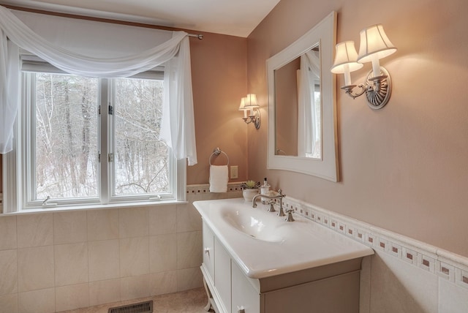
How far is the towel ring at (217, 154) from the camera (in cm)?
236.9
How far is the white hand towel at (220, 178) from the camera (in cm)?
226.2
